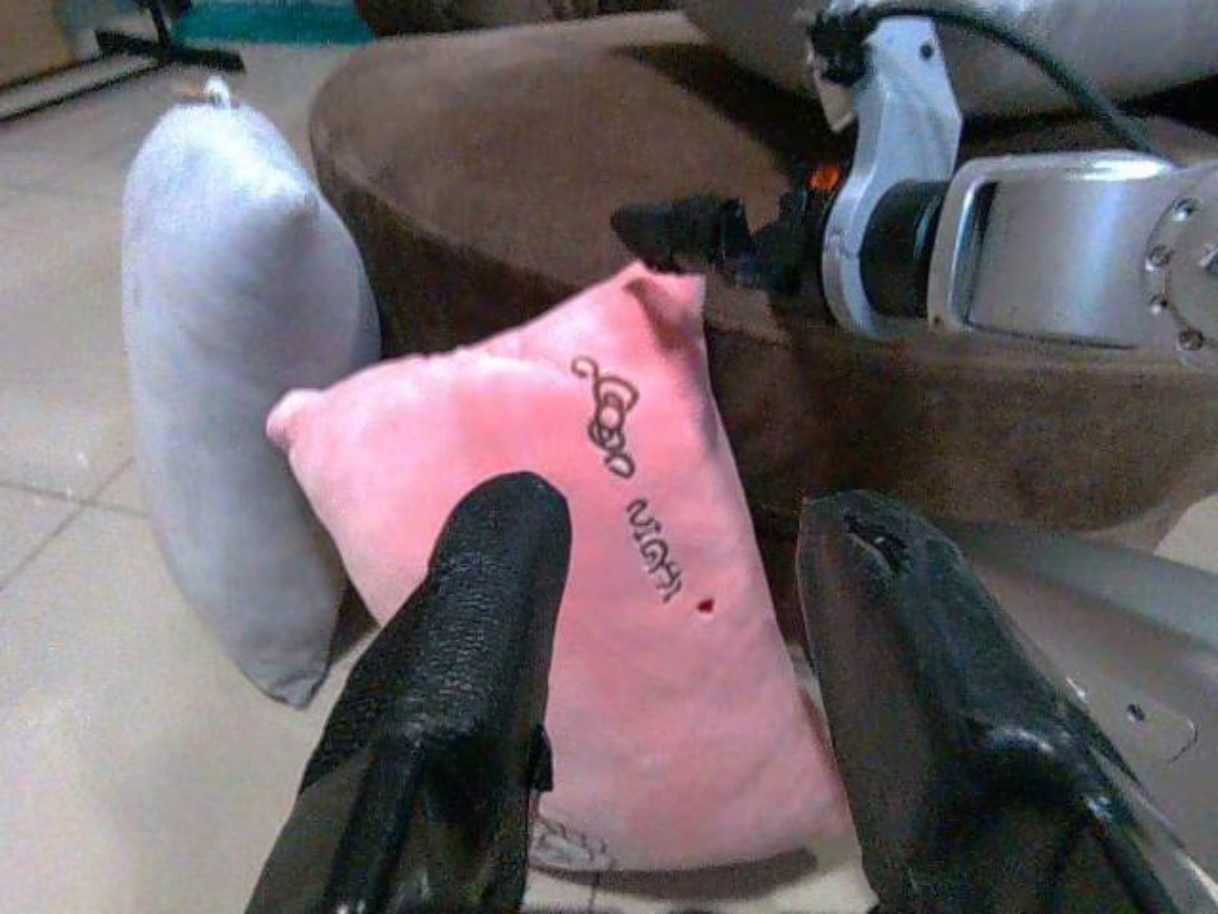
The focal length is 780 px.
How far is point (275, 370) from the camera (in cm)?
46.4
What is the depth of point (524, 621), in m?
0.070
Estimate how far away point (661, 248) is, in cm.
30.7
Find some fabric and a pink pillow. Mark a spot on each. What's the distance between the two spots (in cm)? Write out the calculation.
Fabric: pixel (248, 299), depth ~ 43.3 cm
Pink pillow: pixel (691, 760), depth ~ 43.6 cm
Difference across the image ~ 36.0 cm
Depth difference = 43.6 - 43.3 = 0.3 cm
Distance = sqrt(difference across the image**2 + depth difference**2) = sqrt(36.0**2 + 0.3**2) = 36.0 cm
